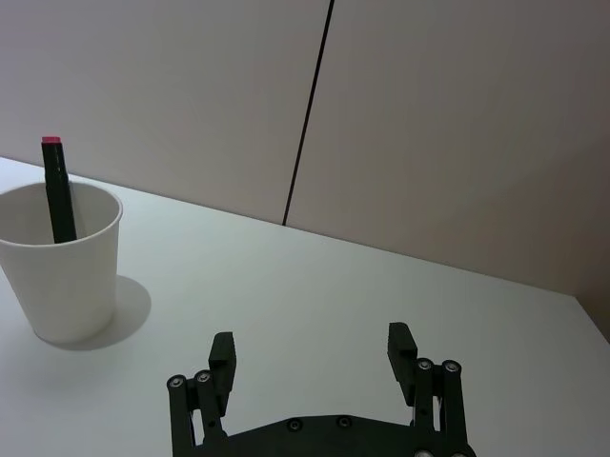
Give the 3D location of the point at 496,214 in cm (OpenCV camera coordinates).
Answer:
(24.7, -1.8, 47.8)

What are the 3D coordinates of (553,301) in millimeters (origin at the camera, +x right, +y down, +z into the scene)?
(346, 100, 514)

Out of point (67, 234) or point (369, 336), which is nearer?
point (67, 234)

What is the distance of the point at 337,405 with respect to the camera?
32.4 cm

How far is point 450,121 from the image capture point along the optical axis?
422 millimetres

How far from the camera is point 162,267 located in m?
0.412

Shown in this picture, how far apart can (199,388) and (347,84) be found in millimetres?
362

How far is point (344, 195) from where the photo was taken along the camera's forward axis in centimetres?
49.2

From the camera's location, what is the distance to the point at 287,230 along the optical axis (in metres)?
0.520

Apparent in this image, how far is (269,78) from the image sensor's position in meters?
0.422

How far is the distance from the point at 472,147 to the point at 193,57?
33.4 cm

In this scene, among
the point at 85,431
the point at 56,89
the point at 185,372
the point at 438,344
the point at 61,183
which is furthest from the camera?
the point at 56,89

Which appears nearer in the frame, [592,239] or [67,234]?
[67,234]

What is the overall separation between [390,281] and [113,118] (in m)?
0.406

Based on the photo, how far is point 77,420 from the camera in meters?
0.269

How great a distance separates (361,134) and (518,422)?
1.103ft

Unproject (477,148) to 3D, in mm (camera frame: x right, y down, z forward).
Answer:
(204, -94, 434)

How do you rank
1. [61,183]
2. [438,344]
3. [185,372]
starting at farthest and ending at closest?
1. [438,344]
2. [185,372]
3. [61,183]

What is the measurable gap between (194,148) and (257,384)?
11.90 inches

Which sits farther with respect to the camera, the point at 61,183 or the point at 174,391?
the point at 61,183

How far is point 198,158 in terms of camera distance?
488 millimetres

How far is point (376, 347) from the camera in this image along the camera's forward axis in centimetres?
38.5

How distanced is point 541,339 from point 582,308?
0.122 metres
